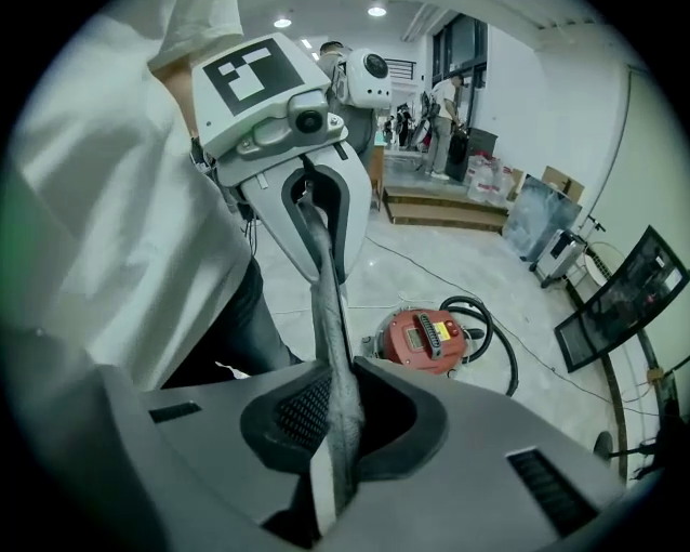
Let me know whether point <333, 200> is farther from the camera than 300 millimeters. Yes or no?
No

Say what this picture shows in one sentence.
A fisheye view from a gripper shows a grey strip of material held between it and another gripper, with a person in a white shirt alongside and a bright room with assorted equipment behind.

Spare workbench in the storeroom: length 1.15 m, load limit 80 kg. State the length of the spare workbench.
1.15 m

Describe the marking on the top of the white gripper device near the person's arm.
A black-and-white square fiducial marker

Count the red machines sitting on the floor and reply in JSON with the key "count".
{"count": 1}

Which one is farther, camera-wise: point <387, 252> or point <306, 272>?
Point <387, 252>

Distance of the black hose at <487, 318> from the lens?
685 millimeters

